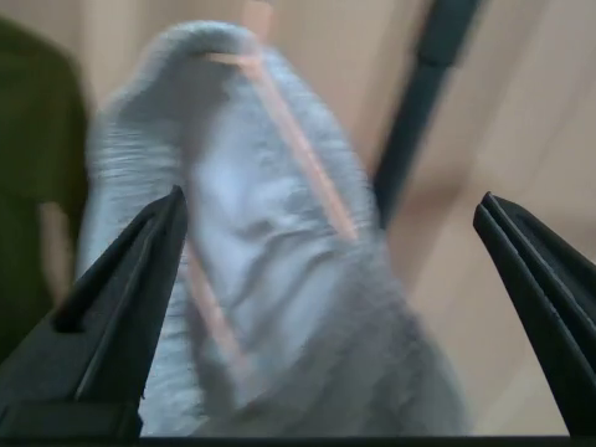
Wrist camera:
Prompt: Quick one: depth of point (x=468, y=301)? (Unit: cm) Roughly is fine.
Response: 60cm

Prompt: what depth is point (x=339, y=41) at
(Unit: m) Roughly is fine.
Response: 0.39m

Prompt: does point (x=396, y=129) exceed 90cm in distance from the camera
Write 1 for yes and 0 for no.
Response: 0

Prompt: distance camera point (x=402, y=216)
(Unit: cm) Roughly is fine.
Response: 52cm

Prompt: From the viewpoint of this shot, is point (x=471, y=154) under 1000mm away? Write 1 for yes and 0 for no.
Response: 1

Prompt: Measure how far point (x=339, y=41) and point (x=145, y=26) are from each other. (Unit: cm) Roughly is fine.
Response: 19cm

